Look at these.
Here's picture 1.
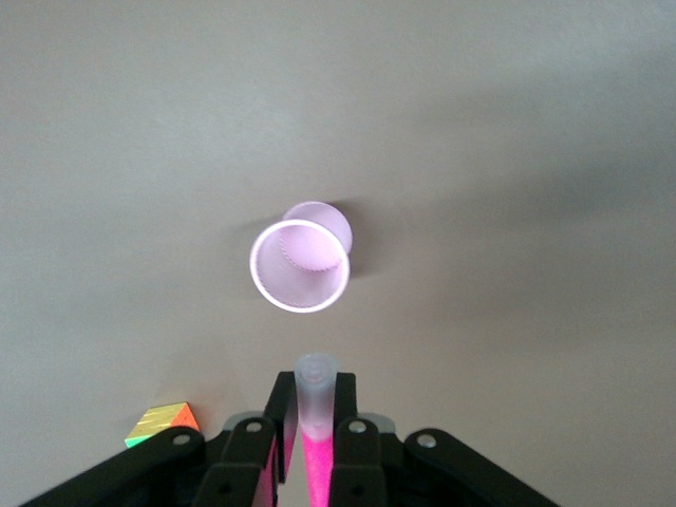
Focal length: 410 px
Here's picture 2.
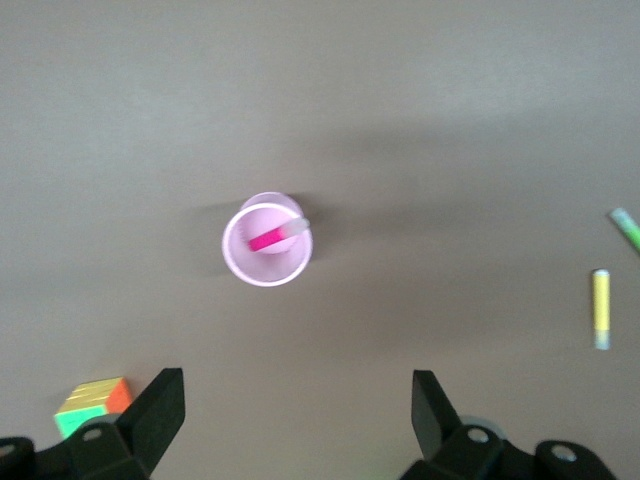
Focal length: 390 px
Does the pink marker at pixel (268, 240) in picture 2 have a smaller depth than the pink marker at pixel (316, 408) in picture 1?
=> No.
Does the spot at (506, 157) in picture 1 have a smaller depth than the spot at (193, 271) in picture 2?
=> Yes.
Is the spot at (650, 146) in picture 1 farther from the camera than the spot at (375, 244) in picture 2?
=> No.
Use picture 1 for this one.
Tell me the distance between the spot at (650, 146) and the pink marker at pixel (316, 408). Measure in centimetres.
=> 43.4
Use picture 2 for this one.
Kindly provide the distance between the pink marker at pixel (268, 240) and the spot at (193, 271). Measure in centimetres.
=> 12.4
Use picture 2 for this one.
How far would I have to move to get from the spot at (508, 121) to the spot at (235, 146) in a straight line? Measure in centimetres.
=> 34.1
